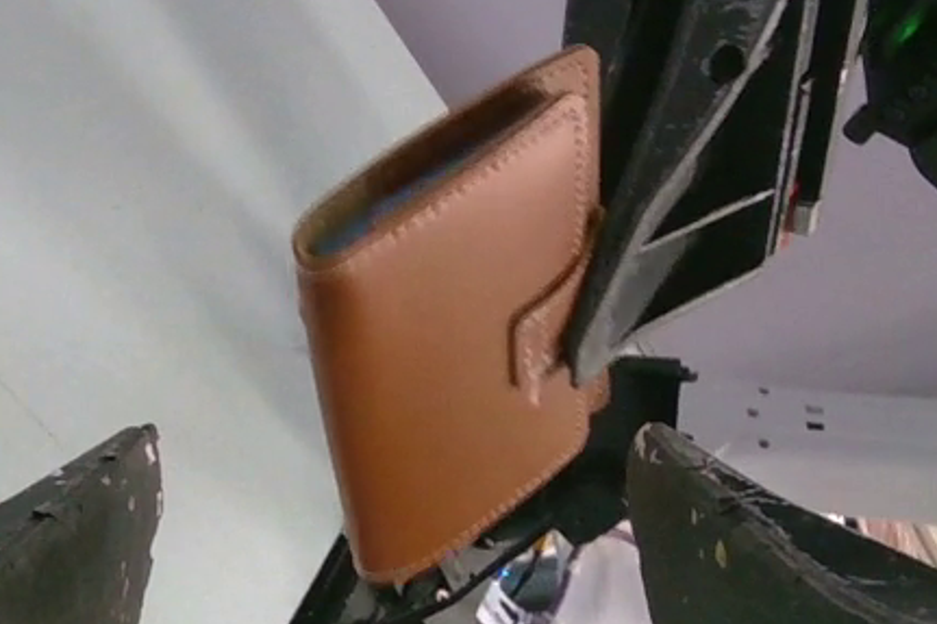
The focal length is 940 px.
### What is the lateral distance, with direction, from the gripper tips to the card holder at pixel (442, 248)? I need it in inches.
right by 0.4 in

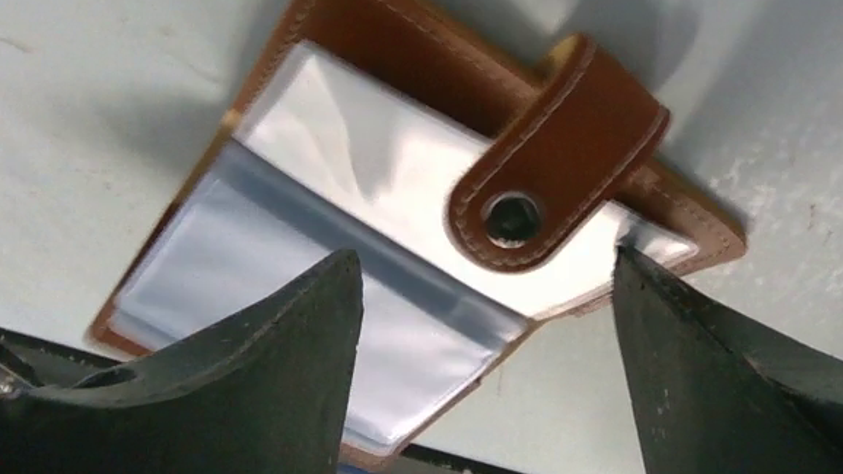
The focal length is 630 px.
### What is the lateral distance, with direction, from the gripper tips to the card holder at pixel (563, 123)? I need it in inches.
right by 0.5 in

